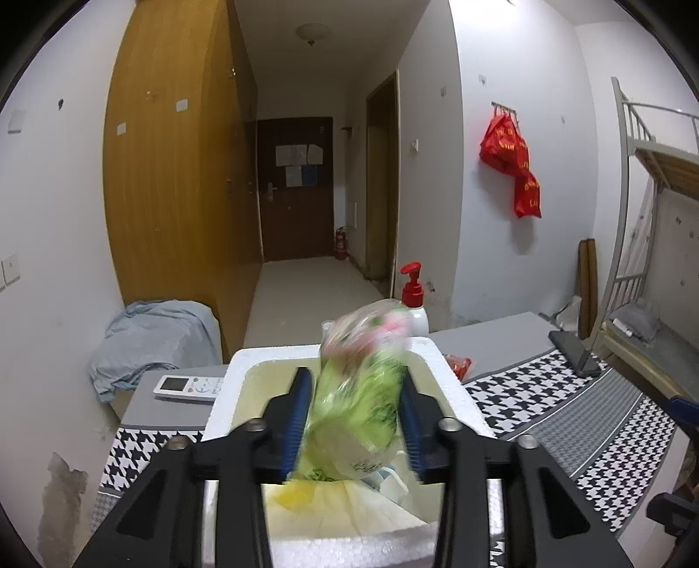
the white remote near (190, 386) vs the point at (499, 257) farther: The point at (499, 257).
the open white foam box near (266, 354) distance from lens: 0.21 m.
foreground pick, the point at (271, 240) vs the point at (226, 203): The point at (226, 203).
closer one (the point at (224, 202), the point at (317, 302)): The point at (224, 202).
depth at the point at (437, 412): 0.09 m.
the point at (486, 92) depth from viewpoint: 0.98 m.
